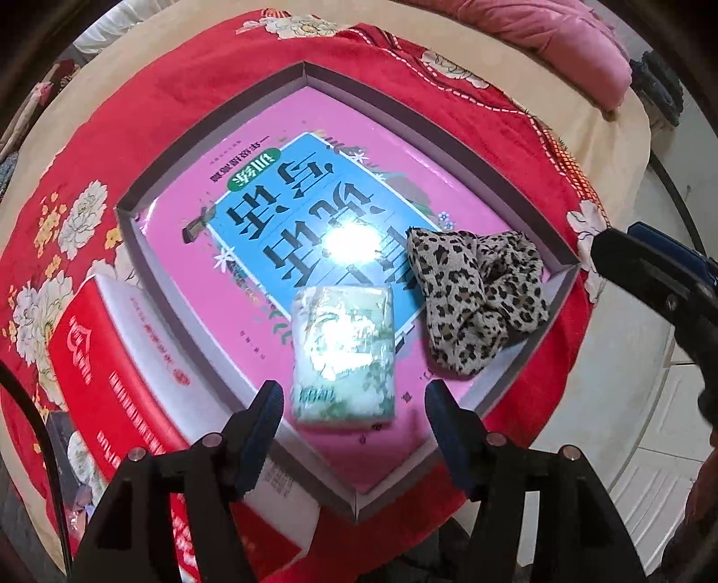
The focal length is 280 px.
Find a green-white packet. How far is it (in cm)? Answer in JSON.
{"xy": [342, 326], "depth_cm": 14.4}
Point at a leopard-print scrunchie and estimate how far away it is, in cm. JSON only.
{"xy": [479, 284], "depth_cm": 14.1}
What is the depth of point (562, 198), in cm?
18.2
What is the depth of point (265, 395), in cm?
9.9
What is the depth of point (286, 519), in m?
0.09
